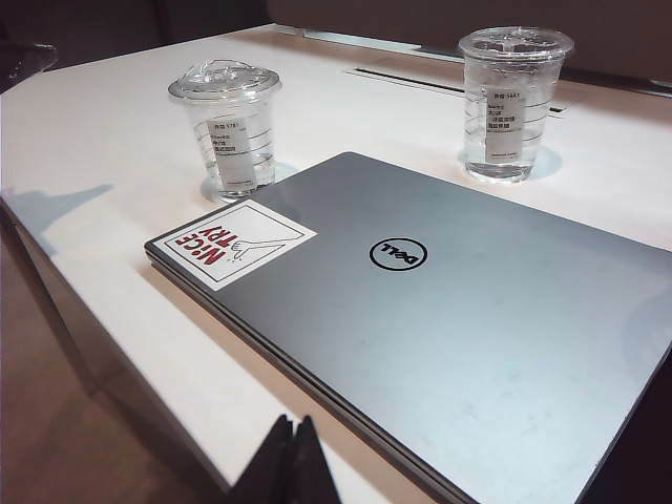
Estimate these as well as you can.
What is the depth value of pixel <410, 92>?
Approximately 71.7 centimetres.
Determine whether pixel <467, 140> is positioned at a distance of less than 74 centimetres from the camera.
Yep.
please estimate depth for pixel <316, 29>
Approximately 105.3 centimetres.
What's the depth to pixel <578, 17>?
Approximately 65.7 centimetres.
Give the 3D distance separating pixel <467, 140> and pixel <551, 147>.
Approximately 12.4 centimetres.
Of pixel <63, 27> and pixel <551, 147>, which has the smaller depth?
Pixel <551, 147>.
